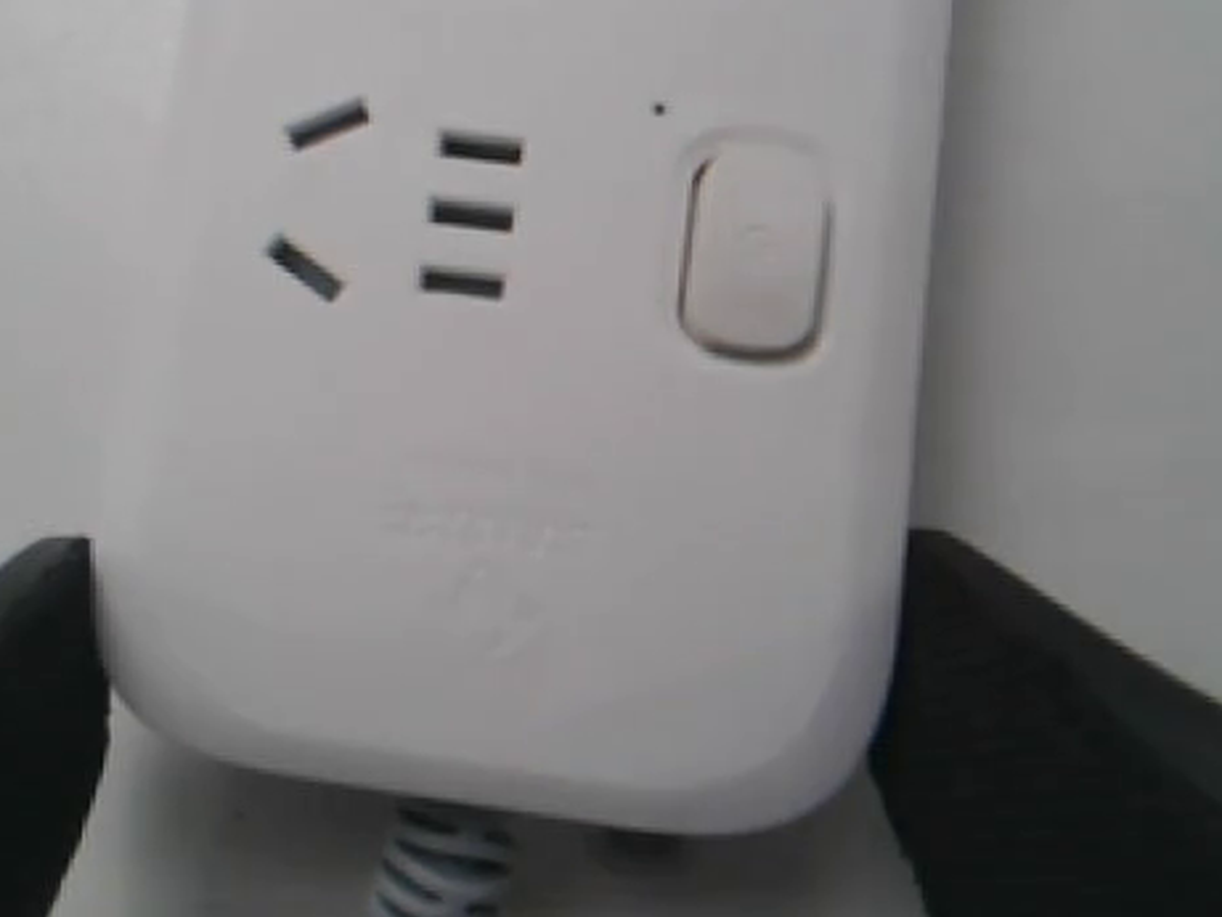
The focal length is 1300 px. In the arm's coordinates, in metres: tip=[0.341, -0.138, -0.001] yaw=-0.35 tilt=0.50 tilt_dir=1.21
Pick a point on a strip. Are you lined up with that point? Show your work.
Strip: pixel (515, 420)
Spot straight below the gripper: (498, 681)
Gap right in the image ~ 0.001 m
Gap up in the image ~ 0.023 m
Image right, in the arm's axes = (cos(yaw), sin(yaw)) = (cos(-0.35), sin(-0.35)) = (0.939, -0.343)
Image up, in the arm's axes = (-sin(yaw), cos(yaw)) = (0.343, 0.939)
Move = gap right * image right + gap up * image up = 0.001 * (0.939, -0.343) + 0.023 * (0.343, 0.939) = (0.009, 0.021) m
Goal = tip + move = (0.341, -0.138) + (0.009, 0.021) = (0.350, -0.117) m
Length of the move = sqrt(0.009**2 + 0.021**2) = 0.023 m
Lined up (within 0.02 m)? 0.023 >= 0.02, so no
